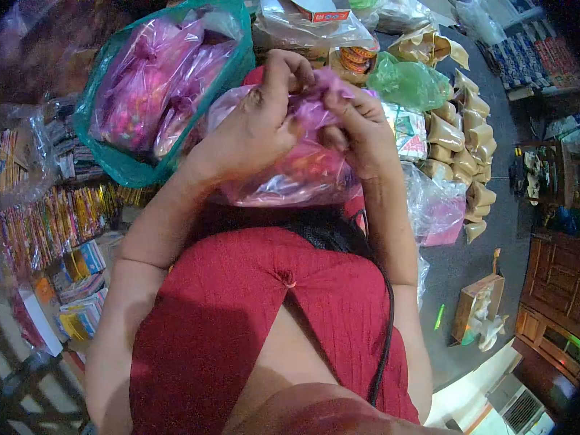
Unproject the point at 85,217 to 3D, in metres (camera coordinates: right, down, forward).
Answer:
(-0.519, -0.004, 0.392)

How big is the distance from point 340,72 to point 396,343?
0.815 meters

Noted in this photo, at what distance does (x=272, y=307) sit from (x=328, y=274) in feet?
0.226

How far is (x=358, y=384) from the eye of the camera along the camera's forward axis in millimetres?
134

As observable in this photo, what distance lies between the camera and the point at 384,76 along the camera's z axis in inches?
25.21

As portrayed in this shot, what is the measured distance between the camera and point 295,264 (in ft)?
0.680

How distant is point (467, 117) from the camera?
2.170ft

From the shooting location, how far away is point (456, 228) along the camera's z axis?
0.826 meters

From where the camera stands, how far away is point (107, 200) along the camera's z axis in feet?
1.644

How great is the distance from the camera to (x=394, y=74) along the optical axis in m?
0.627

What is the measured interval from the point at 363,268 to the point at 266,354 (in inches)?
5.71

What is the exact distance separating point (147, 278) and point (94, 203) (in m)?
0.463

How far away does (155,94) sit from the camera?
22.8 centimetres

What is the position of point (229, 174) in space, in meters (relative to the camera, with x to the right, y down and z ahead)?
(-0.050, -0.036, 0.180)

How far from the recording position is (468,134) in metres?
0.652

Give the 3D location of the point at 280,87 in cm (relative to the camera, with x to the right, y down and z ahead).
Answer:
(-0.6, -10.0, 15.1)

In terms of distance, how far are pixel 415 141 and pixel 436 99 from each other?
21.8 centimetres

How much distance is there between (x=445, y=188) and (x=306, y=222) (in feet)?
2.349
